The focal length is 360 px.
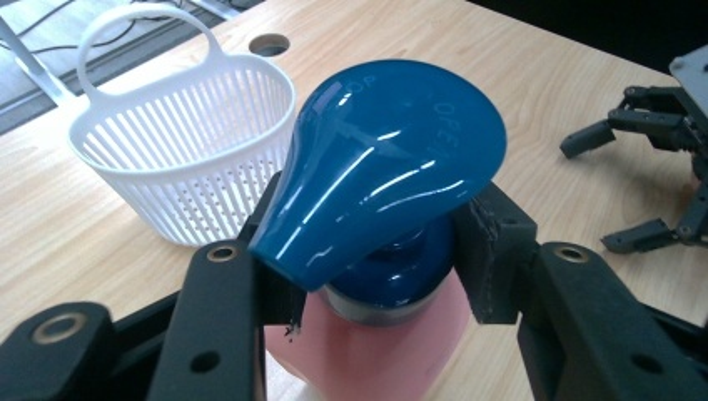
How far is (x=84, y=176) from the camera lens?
32.2cm

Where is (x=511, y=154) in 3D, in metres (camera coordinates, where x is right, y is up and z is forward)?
(0.147, 0.043, 0.338)

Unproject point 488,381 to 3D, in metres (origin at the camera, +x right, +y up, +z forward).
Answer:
(0.084, -0.113, 0.226)

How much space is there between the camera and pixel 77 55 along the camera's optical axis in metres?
0.21

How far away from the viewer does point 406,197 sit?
0.228 feet

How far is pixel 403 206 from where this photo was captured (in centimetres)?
7.0

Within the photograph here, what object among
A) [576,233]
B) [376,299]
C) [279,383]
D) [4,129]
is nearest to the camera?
[376,299]

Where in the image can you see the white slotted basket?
[189, 159]

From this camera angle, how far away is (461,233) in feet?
0.31

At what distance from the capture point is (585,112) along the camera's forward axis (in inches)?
14.57

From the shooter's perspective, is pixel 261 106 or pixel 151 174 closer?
pixel 151 174

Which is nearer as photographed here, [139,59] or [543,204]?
[543,204]

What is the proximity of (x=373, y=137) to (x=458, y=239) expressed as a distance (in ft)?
0.14

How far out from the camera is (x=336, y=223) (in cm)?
7.0

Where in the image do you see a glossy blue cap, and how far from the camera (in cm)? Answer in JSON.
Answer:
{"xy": [384, 177], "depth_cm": 6.9}

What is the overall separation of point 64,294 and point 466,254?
294mm

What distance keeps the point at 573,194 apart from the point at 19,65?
77.58 inches

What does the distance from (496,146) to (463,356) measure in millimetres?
202

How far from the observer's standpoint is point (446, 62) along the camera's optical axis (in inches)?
16.49
